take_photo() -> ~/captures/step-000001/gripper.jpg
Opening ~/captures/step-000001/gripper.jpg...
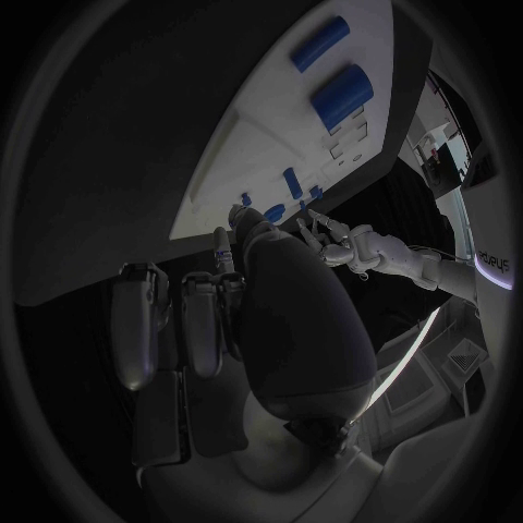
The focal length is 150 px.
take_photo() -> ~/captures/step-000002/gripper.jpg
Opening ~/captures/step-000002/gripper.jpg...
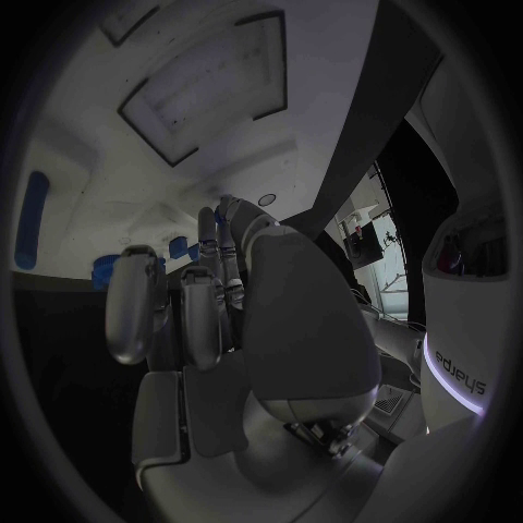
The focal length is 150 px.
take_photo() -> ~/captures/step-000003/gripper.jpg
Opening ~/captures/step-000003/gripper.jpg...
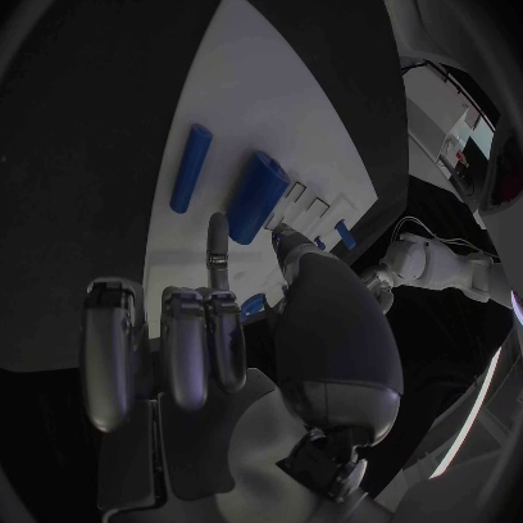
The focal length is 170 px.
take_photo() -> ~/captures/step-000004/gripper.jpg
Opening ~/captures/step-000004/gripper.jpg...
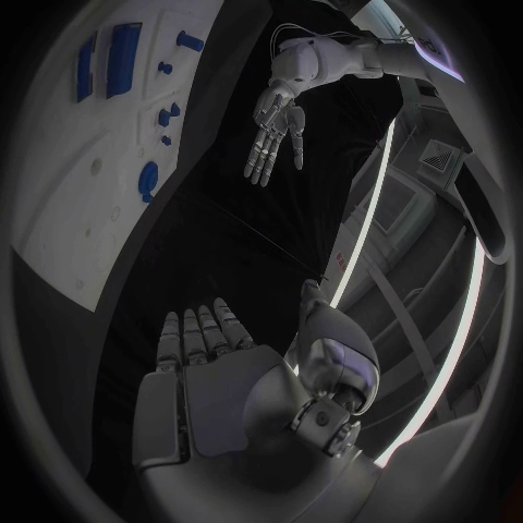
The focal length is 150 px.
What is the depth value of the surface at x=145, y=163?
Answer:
Depth: 16.2 cm.
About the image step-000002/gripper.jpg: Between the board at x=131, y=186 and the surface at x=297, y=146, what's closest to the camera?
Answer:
That would be the board at x=131, y=186.
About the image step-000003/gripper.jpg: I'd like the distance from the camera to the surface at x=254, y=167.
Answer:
The camera is 11.2 cm from the surface at x=254, y=167.
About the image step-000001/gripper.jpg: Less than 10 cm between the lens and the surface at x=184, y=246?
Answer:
no
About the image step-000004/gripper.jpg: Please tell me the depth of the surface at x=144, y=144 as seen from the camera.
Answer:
Its depth is about 13.9 cm.
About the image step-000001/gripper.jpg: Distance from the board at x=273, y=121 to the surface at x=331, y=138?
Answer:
They're about 9.4 cm apart.
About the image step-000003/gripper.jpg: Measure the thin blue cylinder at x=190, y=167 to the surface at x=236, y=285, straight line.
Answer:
Best guess: 19.0 cm.
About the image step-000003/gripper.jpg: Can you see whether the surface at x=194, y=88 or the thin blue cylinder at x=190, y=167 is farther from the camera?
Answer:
It's the thin blue cylinder at x=190, y=167.
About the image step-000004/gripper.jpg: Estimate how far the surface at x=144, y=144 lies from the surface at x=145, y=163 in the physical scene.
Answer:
Just about 2.9 cm.
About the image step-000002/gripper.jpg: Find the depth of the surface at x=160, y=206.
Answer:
About 11.2 cm from the camera.
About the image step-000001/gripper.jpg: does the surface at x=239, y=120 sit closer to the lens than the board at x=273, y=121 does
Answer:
yes
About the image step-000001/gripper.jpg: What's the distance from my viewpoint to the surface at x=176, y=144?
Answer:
I'd say 10.9 cm.
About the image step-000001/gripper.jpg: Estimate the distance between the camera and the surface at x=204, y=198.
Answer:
Roughly 16.5 cm from the viewpoint.
